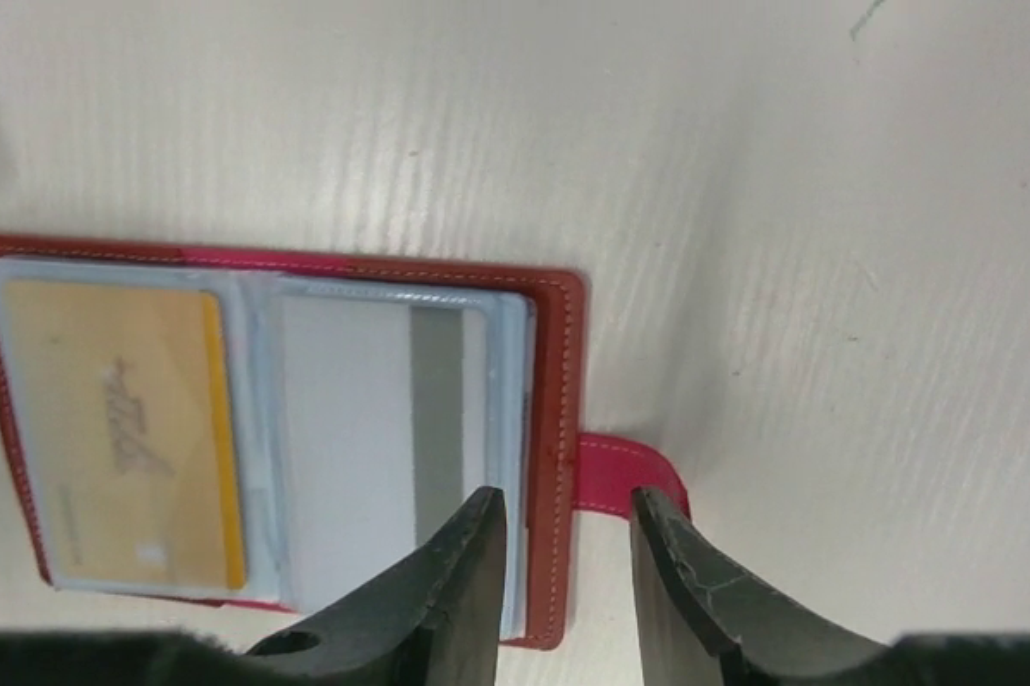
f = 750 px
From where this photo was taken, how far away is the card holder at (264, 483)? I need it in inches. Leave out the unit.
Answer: 7.7
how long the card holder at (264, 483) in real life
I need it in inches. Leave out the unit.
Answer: 6.2
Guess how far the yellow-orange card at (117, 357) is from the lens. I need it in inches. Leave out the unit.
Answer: 7.4
